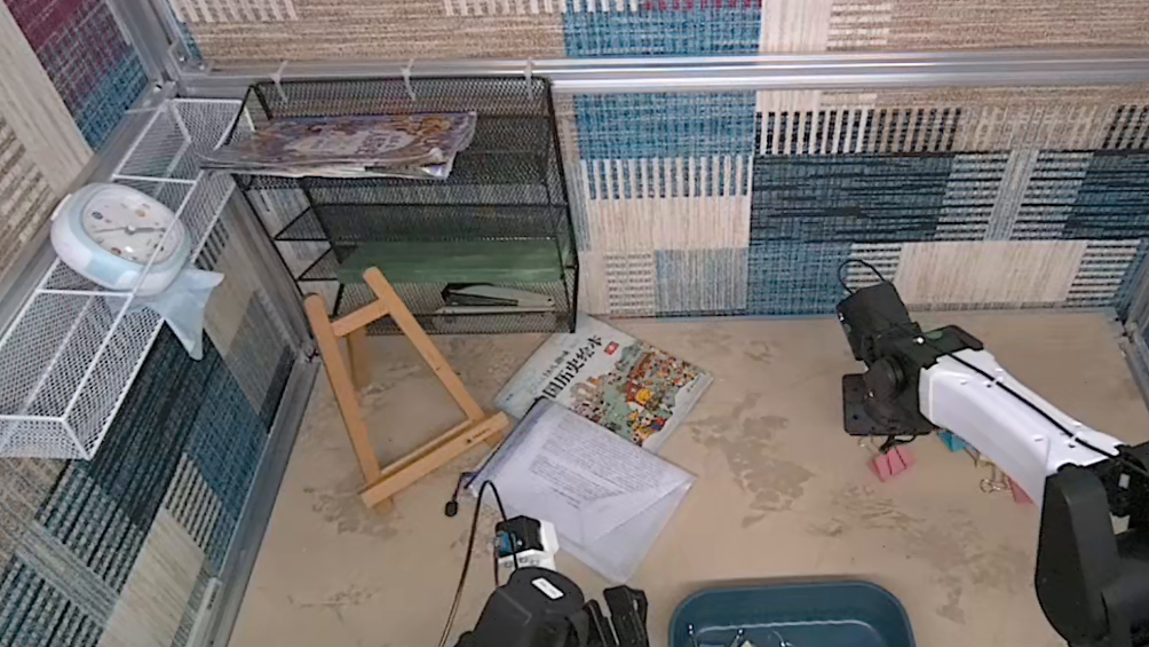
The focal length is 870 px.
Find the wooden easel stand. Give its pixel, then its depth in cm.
(482, 428), 105.0 cm
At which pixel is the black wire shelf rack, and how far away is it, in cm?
(481, 247), 111.2 cm
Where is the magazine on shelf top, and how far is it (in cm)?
(405, 146), 88.3 cm
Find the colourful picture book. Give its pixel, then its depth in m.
(641, 389), 1.139 m
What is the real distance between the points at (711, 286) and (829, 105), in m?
0.308
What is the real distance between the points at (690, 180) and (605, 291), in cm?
21.3
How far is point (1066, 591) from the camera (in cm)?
59.5
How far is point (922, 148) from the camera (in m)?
1.061
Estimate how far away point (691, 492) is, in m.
1.040
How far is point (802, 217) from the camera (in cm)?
114.0
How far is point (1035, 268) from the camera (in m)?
1.209
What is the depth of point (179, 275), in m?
0.787
